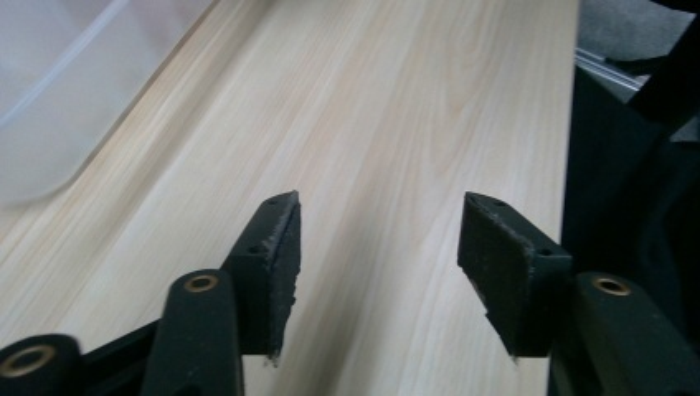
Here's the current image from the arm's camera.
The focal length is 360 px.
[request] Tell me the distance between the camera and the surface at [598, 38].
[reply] approximately 126 centimetres
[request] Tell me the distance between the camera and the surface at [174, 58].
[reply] approximately 19 centimetres
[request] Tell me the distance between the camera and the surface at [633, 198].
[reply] approximately 26 centimetres
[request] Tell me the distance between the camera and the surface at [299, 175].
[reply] approximately 17 centimetres
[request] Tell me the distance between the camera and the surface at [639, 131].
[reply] approximately 31 centimetres
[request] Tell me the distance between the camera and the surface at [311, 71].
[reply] approximately 20 centimetres
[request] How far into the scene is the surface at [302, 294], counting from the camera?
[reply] approximately 15 centimetres
